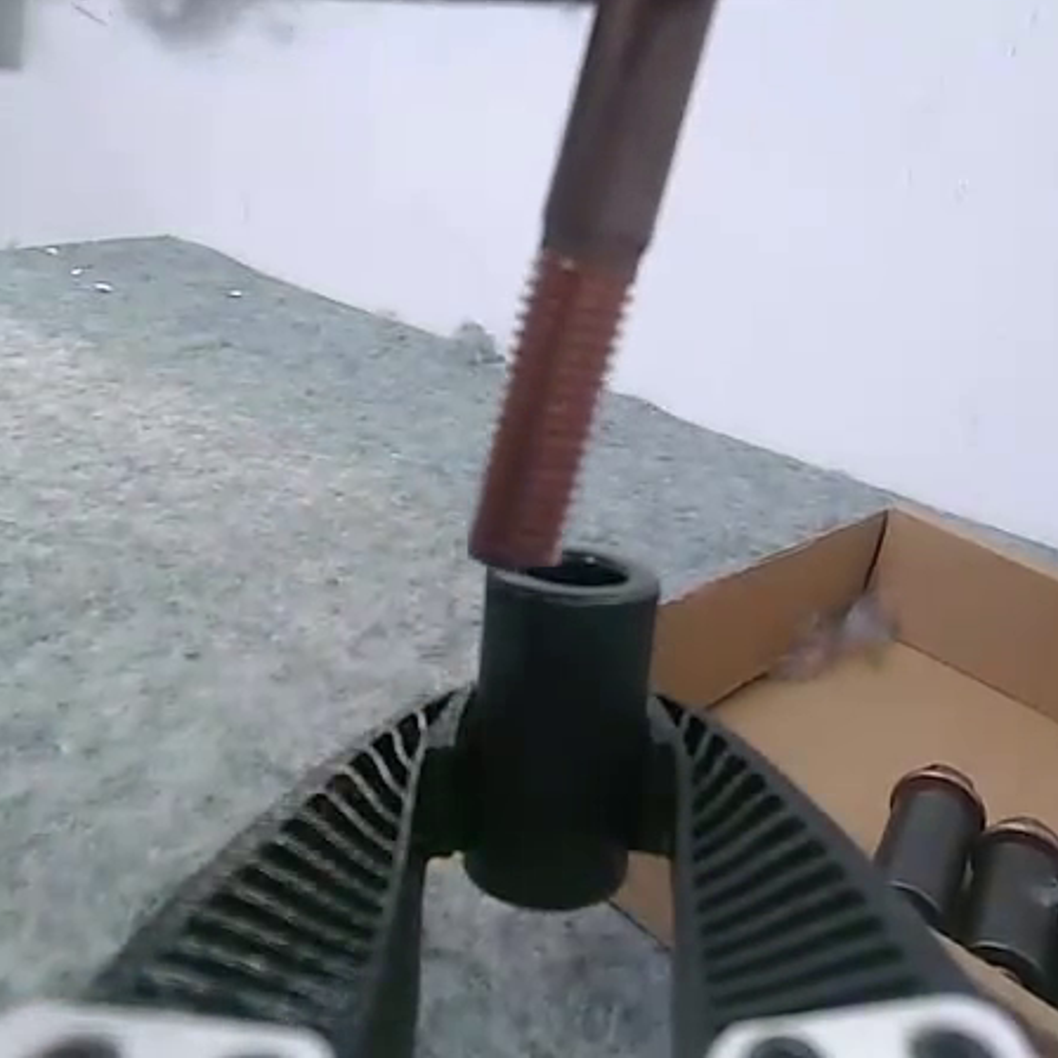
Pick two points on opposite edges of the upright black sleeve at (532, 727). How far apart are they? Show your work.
Physical size: about 2.0 cm
Endpoints: (465, 723), (649, 735)
Size in pixels = sqrt((649 - 465)^2 + (735 - 723)^2) = 184 px
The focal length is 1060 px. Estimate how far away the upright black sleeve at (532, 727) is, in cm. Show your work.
Depth = focal length * physical size / size in pixels = 1060 * 2.0 / 184 = 11.5 cm
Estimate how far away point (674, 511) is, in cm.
41.0
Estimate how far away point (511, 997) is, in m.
0.20
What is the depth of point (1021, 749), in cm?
29.1
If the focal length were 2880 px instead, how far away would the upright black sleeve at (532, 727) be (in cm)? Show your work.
Depth = focal length * physical size / size in pixels = 2880 * 2.0 / 184 = 31.3 cm
